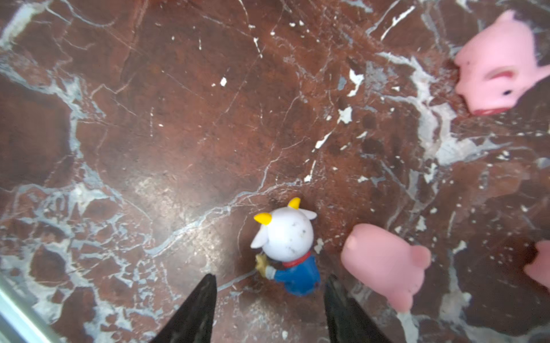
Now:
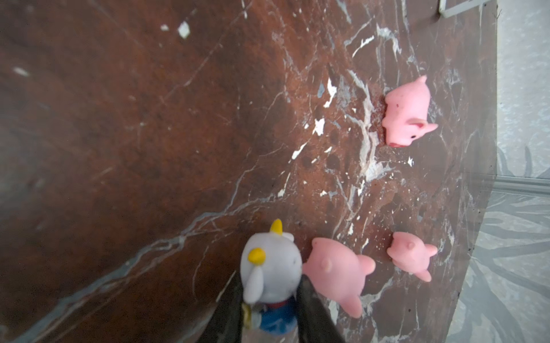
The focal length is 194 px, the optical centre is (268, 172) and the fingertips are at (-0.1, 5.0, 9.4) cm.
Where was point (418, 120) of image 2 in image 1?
[501, 69]
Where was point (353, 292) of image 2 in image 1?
[400, 283]
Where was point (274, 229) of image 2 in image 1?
[291, 204]
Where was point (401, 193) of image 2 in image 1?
[543, 180]
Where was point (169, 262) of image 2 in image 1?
[222, 222]
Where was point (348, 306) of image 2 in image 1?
[392, 298]
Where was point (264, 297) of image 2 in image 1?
[267, 248]
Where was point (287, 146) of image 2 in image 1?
[309, 138]
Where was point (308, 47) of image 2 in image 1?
[320, 53]
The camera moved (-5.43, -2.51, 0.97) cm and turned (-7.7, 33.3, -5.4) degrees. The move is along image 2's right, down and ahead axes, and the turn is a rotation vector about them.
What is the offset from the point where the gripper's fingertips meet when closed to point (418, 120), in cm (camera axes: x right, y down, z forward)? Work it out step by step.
Same point in image 1: (501, 69)
Lens distortion: small
Without the rotation = (501, 69) rotated by (7.7, -33.3, 5.4) degrees = (339, 89)
Shift in x = 339 − 418 = -79 px
Pixels from centre = 339 − 268 = 71 px
Depth = (focal length × move right − pixels from centre × move ahead) ÷ shift = (194 × (-5.43) − 71 × 0.97) ÷ (-79) = (-1053.42 − 68.87) ÷ (-79) = -1122.29 ÷ (-79) = 14.2 cm
Right of the camera ≈ 11.1 cm
Down from the camera ≈ -3.6 cm
From the fingertips = (right, down, depth) − fingertips = (11.1, -3.6, 14.2) − (-0.1, 5.0, 9.4) = (11.2, -8.6, 4.8) cm
If I closed now, would that point be between the fingertips? no
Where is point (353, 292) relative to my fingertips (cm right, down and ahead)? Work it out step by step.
Same point in image 1: (400, 283)
Lens distortion: small
Without the rotation = (400, 283) rotated by (7.7, -33.3, 5.4) degrees = (261, 241)
Shift in x = 261 − 353 = -92 px
Pixels from centre = 261 − 268 = -7 px
Depth = (focal length × move right − pixels from centre × move ahead) ÷ shift = (194 × (-5.43) − (-7) × 0.97) ÷ (-92) = (-1053.42 − (-6.79)) ÷ (-92) = -1046.63 ÷ (-92) = 11.4 cm
Right of the camera ≈ 5.0 cm
Down from the camera ≈ 6.6 cm
From the fingertips = (right, down, depth) − fingertips = (5.0, 6.6, 11.4) − (-0.1, 5.0, 9.4) = (5.1, 1.6, 2.0) cm
If I closed now, would that point be between the fingertips? no
